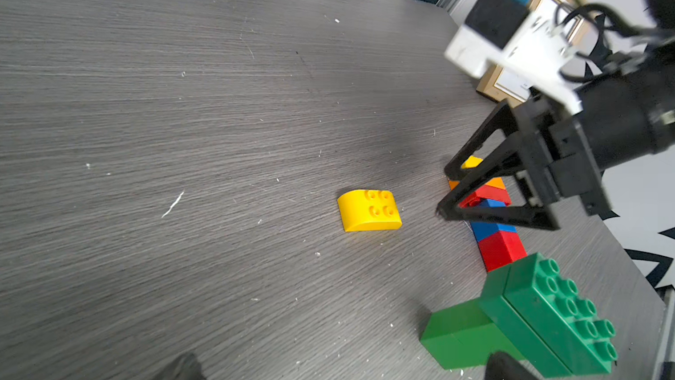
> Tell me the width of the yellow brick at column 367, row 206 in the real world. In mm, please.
36 mm
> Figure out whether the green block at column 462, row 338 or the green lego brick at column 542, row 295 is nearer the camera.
the green lego brick
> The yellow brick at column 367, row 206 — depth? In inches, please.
11 in
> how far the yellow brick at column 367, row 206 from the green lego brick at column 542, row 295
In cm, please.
14 cm
